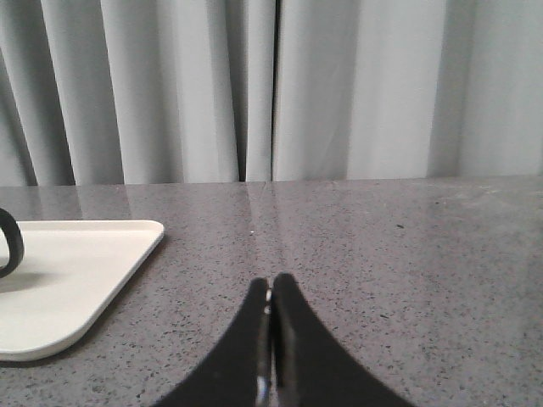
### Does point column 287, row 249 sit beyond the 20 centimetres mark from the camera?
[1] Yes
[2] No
1

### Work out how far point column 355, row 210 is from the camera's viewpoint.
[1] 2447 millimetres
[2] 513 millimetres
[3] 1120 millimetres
2

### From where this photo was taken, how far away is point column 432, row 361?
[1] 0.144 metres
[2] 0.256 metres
2

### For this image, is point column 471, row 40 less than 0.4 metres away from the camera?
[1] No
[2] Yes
1

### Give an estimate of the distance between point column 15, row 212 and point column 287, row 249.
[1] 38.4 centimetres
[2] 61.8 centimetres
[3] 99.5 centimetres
1

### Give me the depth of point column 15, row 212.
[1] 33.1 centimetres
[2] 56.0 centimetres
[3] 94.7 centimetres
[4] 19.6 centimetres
2

